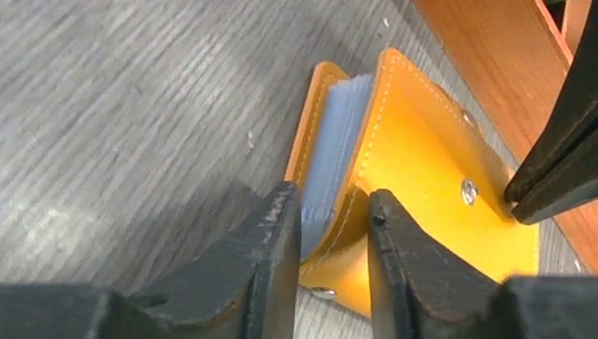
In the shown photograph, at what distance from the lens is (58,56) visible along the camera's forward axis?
4.92 inches

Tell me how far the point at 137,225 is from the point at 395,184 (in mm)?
69

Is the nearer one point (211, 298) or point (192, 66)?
point (211, 298)

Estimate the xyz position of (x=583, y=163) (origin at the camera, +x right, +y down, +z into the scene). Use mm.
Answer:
(84, -2, 158)

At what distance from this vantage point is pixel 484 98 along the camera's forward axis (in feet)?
0.860

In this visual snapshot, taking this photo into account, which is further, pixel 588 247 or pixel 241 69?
pixel 588 247

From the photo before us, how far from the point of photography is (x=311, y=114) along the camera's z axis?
0.173 meters

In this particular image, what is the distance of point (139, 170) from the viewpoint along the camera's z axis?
0.134m

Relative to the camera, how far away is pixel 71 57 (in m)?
0.127

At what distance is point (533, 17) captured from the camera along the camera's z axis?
0.724 ft

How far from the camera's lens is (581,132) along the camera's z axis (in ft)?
0.514

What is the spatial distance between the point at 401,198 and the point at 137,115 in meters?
0.074

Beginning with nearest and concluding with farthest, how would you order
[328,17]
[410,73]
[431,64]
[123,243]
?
[123,243], [410,73], [328,17], [431,64]

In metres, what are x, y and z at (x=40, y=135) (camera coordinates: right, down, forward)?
(-0.053, -0.007, 0.120)

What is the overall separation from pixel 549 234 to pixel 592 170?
5.98 inches

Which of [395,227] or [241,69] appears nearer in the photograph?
[395,227]

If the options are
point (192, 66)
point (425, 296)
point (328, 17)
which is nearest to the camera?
point (425, 296)

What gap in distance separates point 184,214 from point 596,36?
11.6 cm

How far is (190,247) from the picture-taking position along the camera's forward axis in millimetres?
140

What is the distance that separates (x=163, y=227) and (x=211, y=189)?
0.017 m

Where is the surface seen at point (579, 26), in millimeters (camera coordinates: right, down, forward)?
(159, -81, 300)

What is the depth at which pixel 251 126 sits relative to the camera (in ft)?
0.528

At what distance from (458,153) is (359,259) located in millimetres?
56
